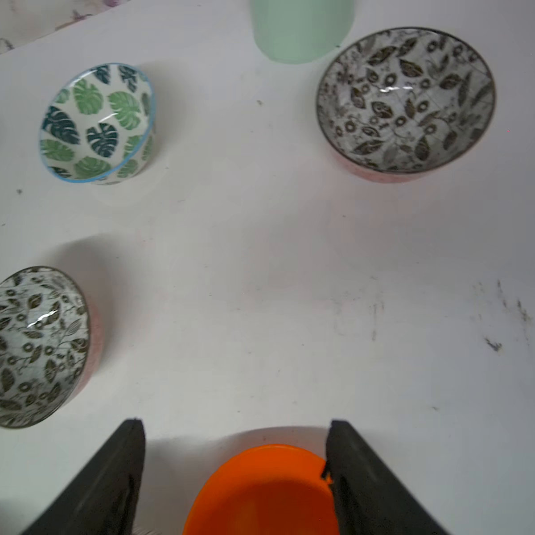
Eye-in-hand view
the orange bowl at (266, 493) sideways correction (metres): right by 0.03
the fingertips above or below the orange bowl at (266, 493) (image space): above
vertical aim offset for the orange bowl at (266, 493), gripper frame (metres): down by 0.15
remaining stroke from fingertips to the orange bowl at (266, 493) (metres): 0.07
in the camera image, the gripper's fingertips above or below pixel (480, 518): above
